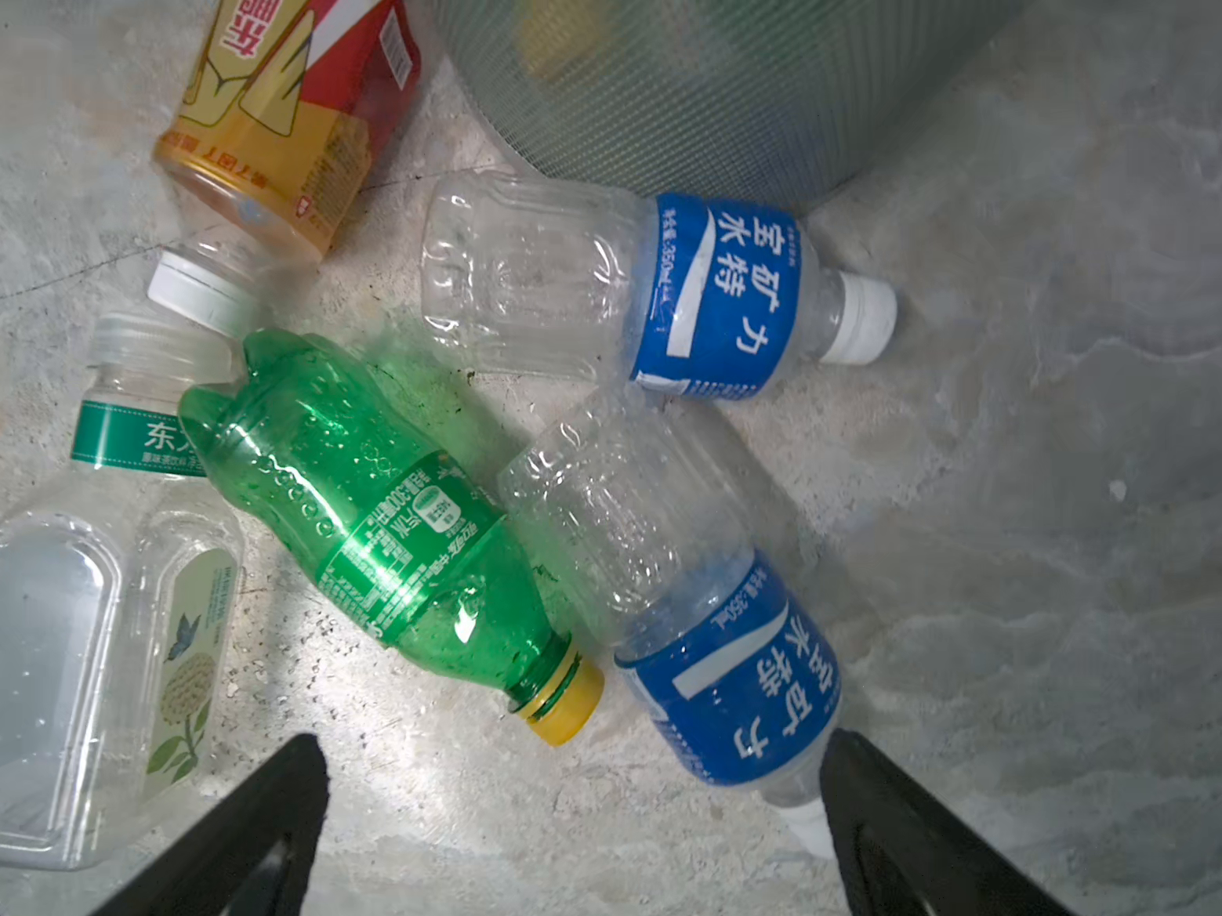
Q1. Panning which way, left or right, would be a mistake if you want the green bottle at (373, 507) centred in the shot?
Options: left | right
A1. right

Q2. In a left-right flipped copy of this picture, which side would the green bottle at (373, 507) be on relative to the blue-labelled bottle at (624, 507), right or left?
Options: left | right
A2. right

